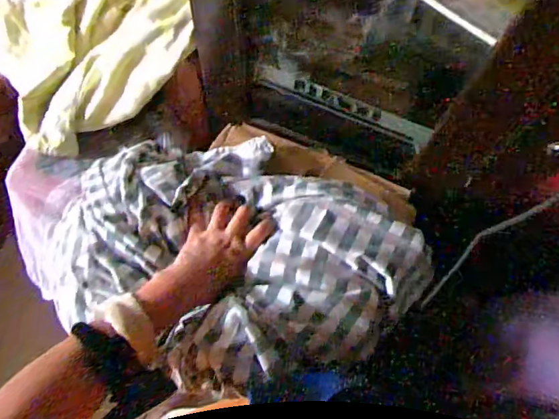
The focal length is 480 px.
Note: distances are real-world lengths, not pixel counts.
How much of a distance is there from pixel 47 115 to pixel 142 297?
0.495 meters

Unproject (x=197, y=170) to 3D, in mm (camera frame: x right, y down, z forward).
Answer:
(-108, -52, 635)

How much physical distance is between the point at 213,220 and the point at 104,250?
134 mm

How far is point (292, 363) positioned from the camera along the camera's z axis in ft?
1.626

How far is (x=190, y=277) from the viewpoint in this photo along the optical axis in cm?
52.6

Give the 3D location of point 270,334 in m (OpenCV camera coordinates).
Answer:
(-0.009, 0.127, 0.487)

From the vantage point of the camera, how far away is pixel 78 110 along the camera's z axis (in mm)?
811

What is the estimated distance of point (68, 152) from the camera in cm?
84.3

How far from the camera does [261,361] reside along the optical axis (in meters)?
0.478

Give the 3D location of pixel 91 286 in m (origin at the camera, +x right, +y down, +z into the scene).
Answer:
(-0.233, 0.096, 0.593)

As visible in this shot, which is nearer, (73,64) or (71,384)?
(71,384)

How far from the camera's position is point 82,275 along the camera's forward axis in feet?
1.945

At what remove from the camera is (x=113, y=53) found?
74.1cm

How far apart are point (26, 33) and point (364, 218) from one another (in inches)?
28.23

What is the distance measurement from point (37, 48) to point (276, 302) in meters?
0.719

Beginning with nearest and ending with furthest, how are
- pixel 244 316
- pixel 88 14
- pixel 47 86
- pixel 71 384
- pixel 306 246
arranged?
pixel 71 384 → pixel 244 316 → pixel 306 246 → pixel 88 14 → pixel 47 86

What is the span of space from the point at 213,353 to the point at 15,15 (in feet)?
2.343

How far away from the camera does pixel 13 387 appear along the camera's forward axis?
16.14 inches

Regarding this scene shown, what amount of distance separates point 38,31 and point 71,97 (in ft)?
0.566

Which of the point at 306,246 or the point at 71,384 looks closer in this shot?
the point at 71,384

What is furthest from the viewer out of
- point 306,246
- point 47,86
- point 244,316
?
point 47,86

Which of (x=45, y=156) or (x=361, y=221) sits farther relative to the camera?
(x=45, y=156)

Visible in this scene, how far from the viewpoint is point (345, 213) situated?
56.3cm
